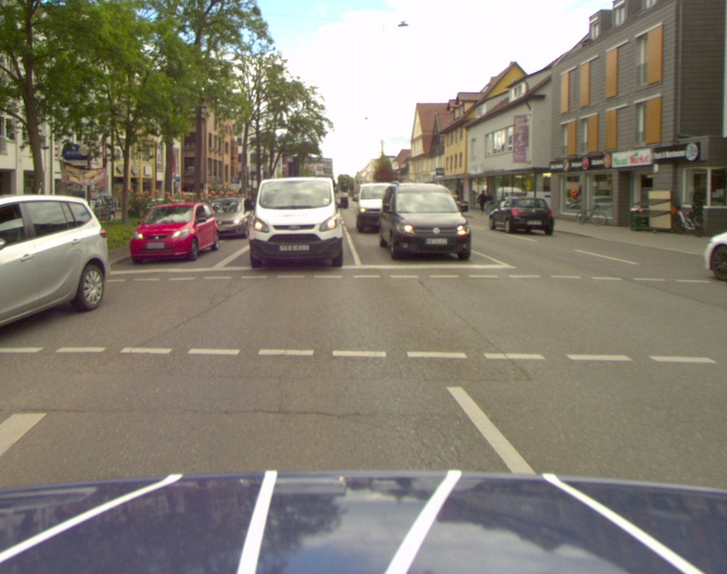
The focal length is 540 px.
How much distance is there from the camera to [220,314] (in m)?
7.54

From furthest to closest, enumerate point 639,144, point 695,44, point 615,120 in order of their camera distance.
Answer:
1. point 615,120
2. point 639,144
3. point 695,44

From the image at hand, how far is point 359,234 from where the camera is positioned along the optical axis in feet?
73.0

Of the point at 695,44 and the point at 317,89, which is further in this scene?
the point at 317,89

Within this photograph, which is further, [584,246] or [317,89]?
[317,89]

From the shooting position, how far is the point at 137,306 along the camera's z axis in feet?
26.8

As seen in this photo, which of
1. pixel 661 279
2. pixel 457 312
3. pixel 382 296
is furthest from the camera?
pixel 661 279

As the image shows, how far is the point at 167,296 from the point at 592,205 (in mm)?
25852

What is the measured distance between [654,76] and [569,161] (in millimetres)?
8722

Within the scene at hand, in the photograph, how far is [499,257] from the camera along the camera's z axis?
15.0 m

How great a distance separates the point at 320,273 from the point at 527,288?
13.4ft

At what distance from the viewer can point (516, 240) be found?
2118 centimetres

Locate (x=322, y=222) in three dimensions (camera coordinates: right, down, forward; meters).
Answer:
(-0.97, -1.39, 11.65)

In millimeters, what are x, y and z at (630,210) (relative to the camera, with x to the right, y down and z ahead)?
(11603, -3641, 26602)

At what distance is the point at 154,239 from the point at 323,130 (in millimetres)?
48683

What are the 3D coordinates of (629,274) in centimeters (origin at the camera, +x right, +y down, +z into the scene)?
(549, -39, 1287)

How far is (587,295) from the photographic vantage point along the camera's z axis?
31.9ft

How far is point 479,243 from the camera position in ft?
62.7

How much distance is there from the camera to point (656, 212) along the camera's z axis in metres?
23.6

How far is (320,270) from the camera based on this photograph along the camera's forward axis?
1235cm

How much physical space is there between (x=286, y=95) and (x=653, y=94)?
30.0 metres

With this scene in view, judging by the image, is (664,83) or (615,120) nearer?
(664,83)

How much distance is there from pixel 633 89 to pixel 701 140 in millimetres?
4250
